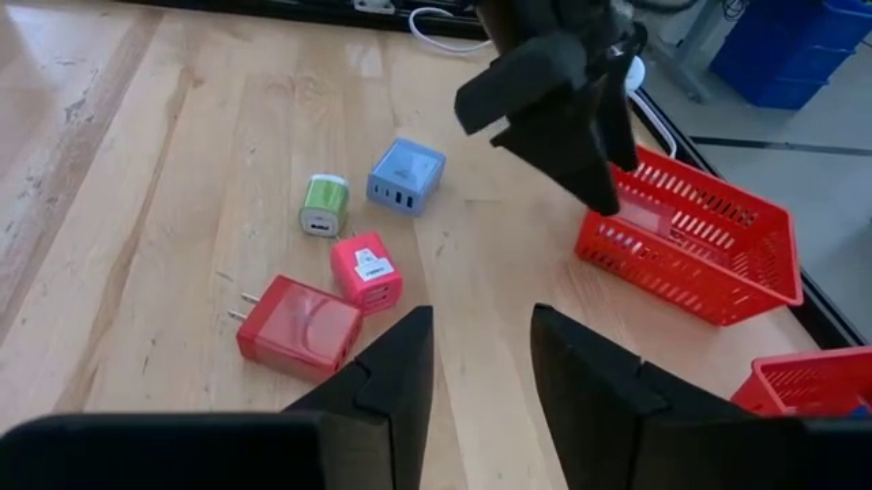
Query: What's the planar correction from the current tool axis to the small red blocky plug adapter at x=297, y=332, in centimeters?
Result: Left: 8.5 centimetres; down: 6.9 centimetres.
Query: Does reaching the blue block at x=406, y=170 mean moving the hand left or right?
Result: Left.
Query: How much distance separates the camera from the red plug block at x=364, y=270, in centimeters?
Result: Roughly 25.9 centimetres.
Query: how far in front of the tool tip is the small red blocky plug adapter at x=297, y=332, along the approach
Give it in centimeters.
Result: Roughly 10.4 centimetres.
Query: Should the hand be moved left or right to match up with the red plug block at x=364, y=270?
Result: Left.
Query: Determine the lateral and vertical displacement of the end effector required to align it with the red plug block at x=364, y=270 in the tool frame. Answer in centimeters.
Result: Left: 5.5 centimetres; down: 4.9 centimetres.
